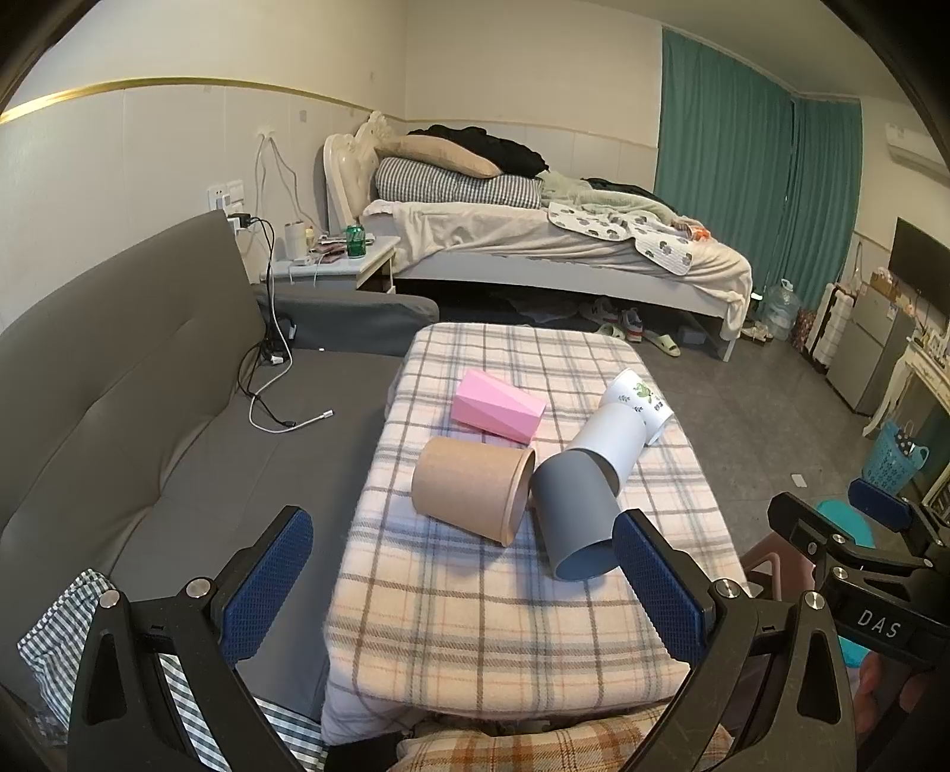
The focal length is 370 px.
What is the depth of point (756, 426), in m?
1.23
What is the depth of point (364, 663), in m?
0.22
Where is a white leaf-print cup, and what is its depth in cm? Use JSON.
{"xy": [642, 401], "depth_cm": 40.0}
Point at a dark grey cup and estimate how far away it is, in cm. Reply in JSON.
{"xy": [573, 523], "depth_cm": 26.2}
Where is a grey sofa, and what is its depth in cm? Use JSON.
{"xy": [149, 386], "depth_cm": 54.0}
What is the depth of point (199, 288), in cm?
67.4
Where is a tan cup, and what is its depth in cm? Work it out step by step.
Pixel: (469, 487)
Endpoints: (456, 527), (486, 443)
Size in pixels = sqrt((486 - 456)**2 + (527 - 443)**2) = 89 px
Actual size ~ 7.4 cm
Depth = focal length * actual size / size in pixels = 370 * 7.4 / 89 = 30.8 cm
